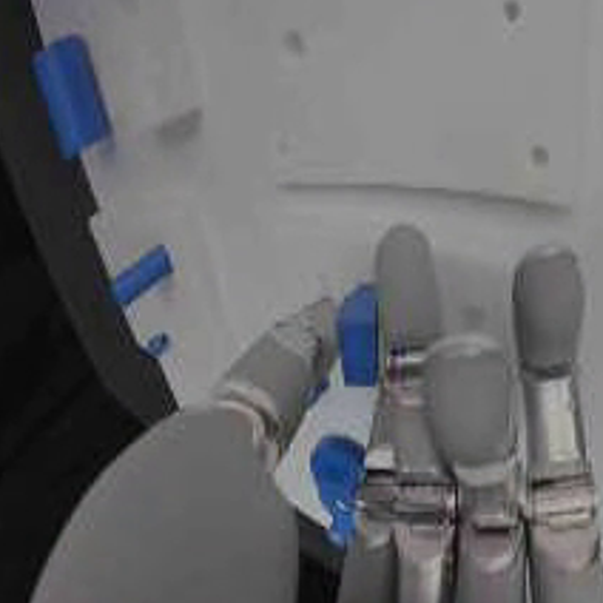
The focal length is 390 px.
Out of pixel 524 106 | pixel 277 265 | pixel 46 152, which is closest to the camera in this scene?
pixel 524 106

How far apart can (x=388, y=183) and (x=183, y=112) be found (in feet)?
0.318

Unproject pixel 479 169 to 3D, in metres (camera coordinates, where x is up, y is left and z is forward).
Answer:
(0.032, -0.050, 0.105)

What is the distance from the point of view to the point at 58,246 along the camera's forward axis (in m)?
0.430

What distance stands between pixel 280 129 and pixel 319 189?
0.024m

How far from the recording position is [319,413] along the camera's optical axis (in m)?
0.212

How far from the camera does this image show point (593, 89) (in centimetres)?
8.2

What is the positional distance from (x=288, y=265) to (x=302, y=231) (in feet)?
0.058

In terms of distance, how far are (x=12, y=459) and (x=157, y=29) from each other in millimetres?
1260

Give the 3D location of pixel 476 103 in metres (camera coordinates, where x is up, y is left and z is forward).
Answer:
(0.046, -0.047, 0.099)

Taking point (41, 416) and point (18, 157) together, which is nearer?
point (18, 157)

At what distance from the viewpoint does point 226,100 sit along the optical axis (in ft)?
0.532

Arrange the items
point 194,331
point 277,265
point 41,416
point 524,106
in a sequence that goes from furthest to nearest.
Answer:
1. point 41,416
2. point 194,331
3. point 277,265
4. point 524,106

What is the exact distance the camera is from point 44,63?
200 millimetres

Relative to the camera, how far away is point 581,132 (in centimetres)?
8.5

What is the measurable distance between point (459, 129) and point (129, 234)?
0.211 m

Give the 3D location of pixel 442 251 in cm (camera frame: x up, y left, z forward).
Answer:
(1.4, -4.6, 12.4)

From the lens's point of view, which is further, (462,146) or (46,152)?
(46,152)

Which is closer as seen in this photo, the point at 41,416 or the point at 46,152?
the point at 46,152

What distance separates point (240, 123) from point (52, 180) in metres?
0.312

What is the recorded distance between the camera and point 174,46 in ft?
0.522

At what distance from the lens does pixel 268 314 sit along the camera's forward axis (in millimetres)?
198

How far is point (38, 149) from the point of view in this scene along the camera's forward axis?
1.192 ft
